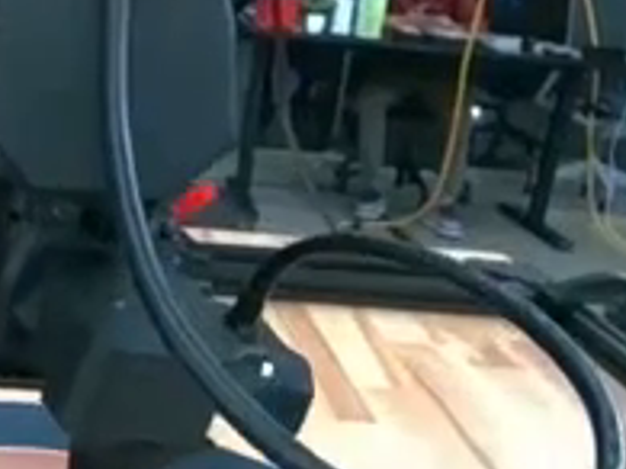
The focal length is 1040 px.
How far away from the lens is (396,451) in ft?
1.848

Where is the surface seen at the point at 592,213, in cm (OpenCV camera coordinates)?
(112.2, -6.9, 467.5)

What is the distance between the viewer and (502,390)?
2.211 ft

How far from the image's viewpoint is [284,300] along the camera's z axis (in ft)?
2.569

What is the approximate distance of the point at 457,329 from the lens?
0.781m

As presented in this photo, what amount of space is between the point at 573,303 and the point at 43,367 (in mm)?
599

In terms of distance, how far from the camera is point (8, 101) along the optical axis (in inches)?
9.50

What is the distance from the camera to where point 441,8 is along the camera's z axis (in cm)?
394.0

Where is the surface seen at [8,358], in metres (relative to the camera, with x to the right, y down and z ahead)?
(-0.094, 0.037, 0.310)

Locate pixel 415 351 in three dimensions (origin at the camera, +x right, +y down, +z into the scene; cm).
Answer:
(6.5, 7.9, 72.1)

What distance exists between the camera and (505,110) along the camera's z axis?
4.299 meters

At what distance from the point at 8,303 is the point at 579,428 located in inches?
16.62

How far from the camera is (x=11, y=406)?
528 millimetres

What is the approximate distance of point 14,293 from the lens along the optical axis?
30.3 centimetres

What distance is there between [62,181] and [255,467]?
29.6cm
